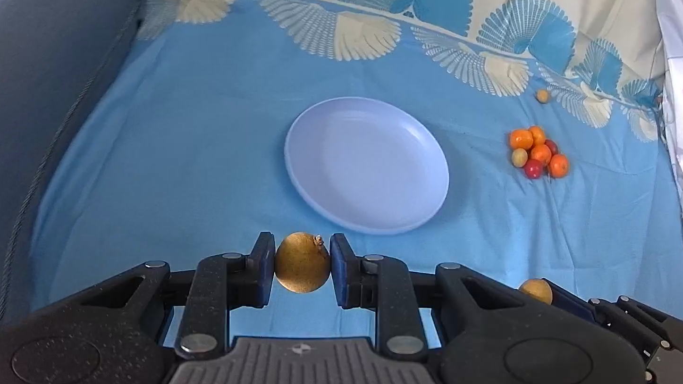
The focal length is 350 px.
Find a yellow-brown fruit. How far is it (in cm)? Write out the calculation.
Position in the image: (302, 259)
Opposite edges: (302, 232), (302, 292)
Apparent size = 292 - 232 = 60 px
Real size ~ 2.4 cm
Distance = focal length * real size / apparent size = 350 * 2.4 / 60 = 14.0 cm
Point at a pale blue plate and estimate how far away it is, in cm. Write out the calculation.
Position in the image: (362, 161)
Opposite edges: (290, 127), (442, 203)
Apparent size = sqrt((442 - 290)**2 + (203 - 127)**2) = 170 px
Real size ~ 19.8 cm
Distance = focal length * real size / apparent size = 350 * 19.8 / 170 = 40.8 cm
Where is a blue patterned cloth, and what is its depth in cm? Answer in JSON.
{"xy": [173, 171], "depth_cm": 36.5}
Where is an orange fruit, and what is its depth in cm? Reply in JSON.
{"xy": [519, 137], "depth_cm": 46.8}
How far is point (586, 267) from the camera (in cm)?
36.6
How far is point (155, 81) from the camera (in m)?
0.433
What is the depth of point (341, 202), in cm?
37.7
